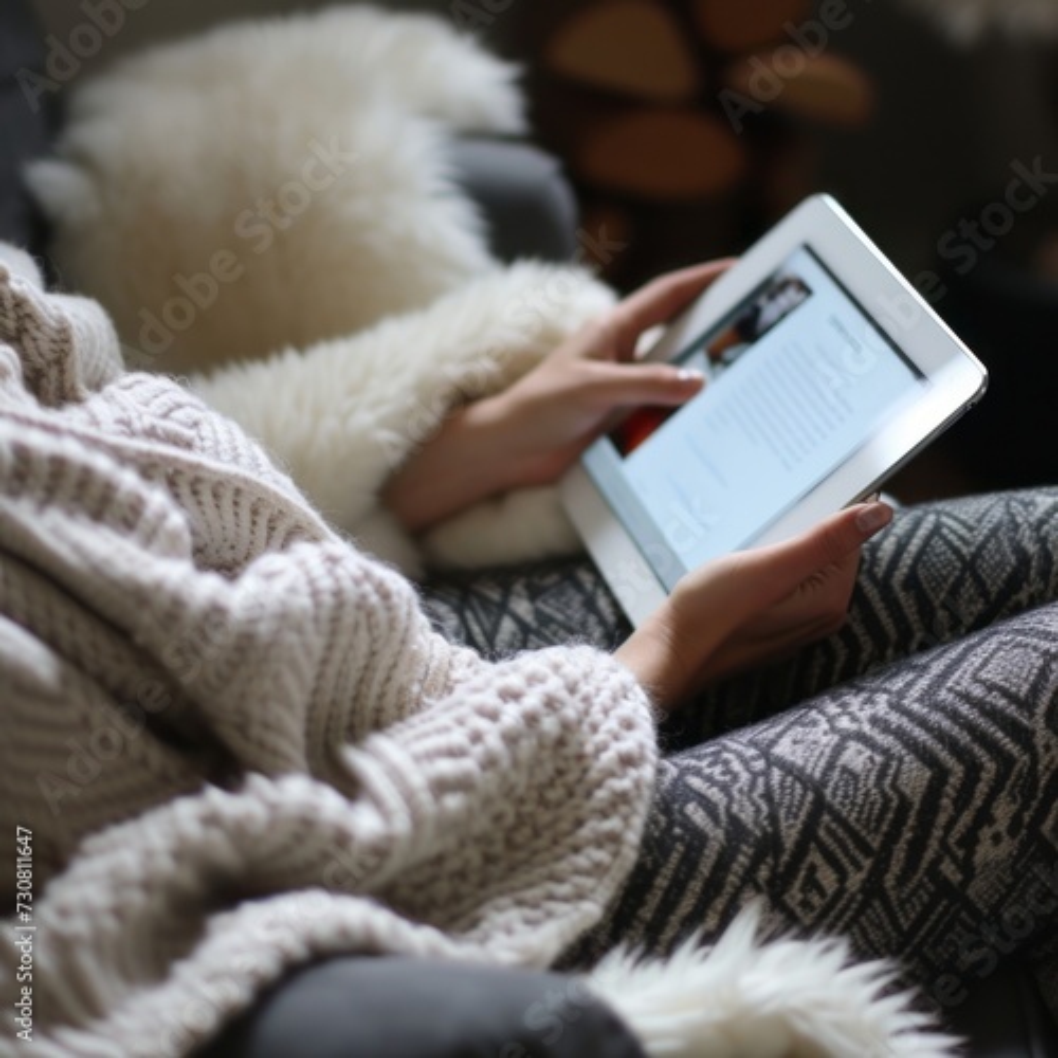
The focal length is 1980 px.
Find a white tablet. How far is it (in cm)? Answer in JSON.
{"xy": [773, 407], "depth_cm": 87.7}
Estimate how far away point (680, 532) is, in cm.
88.4
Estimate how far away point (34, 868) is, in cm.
66.3
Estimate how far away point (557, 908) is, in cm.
69.6
